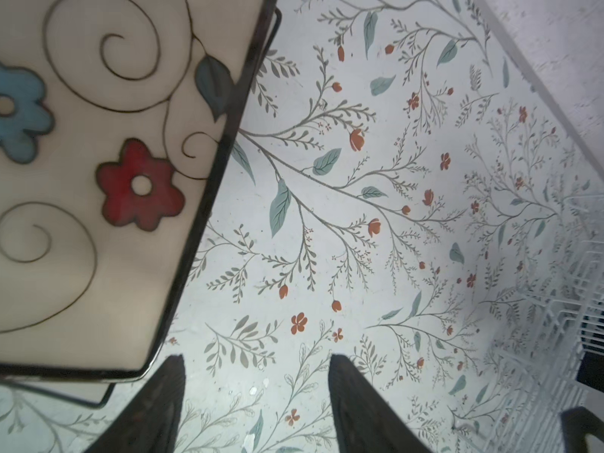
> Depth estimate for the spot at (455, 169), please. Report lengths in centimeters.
29.9 centimeters
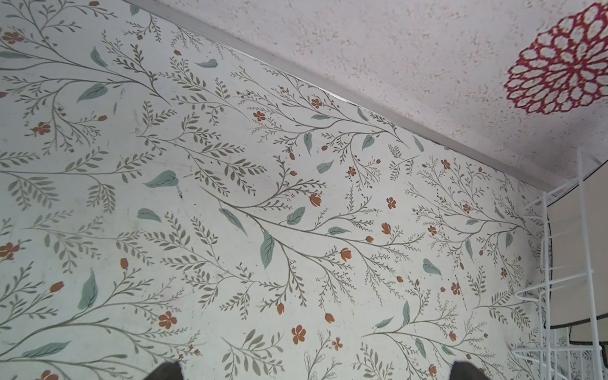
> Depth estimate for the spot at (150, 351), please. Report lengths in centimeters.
25.0 centimeters
